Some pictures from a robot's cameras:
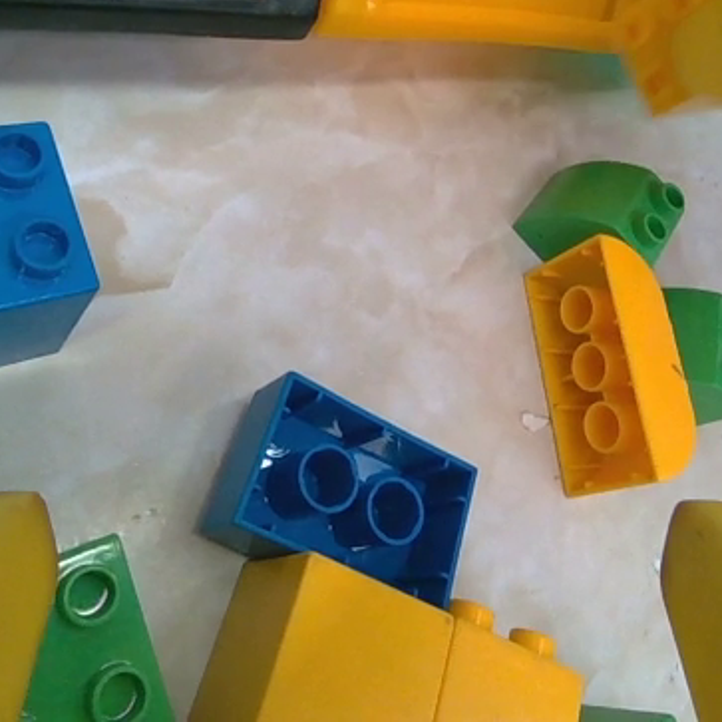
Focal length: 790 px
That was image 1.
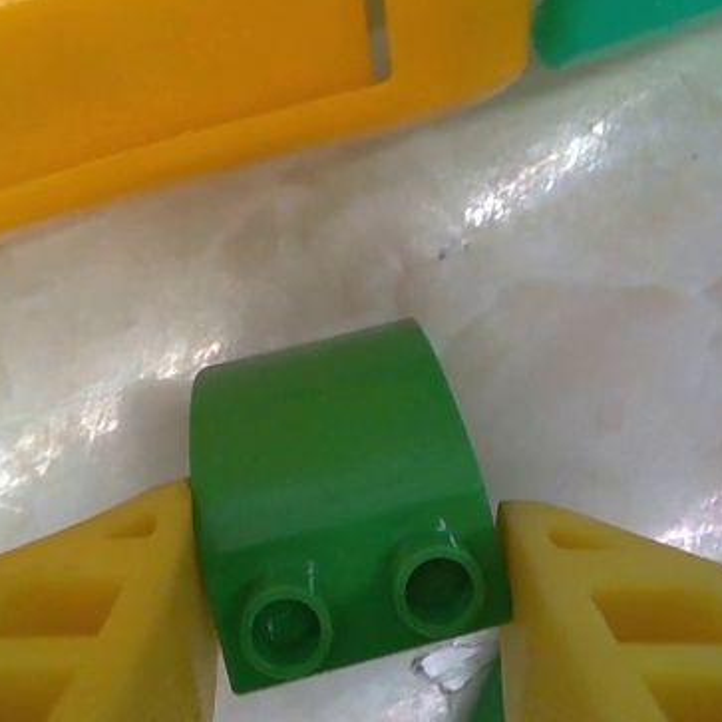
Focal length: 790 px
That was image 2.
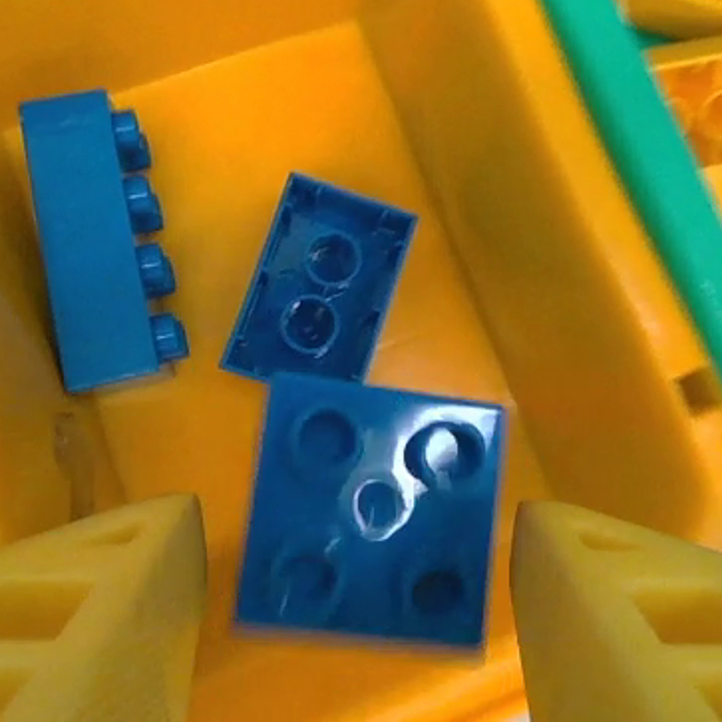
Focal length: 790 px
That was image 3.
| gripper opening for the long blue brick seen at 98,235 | 3 cm |
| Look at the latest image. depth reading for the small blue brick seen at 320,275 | 17 cm |
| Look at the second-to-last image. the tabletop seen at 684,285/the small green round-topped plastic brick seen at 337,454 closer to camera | The small green round-topped plastic brick |
